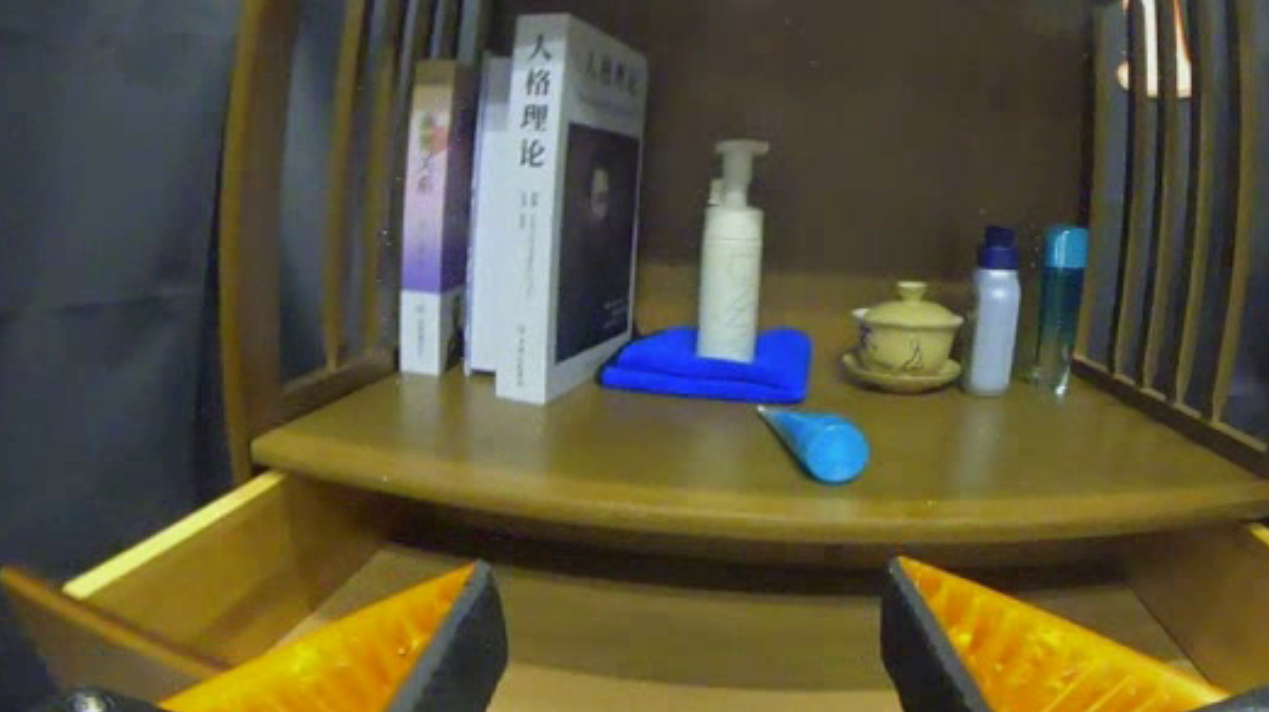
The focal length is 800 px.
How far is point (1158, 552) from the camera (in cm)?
39.5
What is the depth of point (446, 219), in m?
0.503
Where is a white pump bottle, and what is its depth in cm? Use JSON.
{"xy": [728, 224], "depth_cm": 55.6}
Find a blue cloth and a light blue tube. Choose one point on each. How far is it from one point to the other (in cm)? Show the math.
Blue cloth: at (662, 363), depth ≈ 52.6 cm
Light blue tube: at (825, 443), depth ≈ 36.8 cm
Difference in the image plane ≈ 8.6 cm
Depth difference = 52.6 - 36.8 = 15.8 cm
Distance = √(difference in the image plane² + depth difference²) = √(8.6² + 15.8²) = 18.0 cm
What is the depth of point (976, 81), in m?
0.645
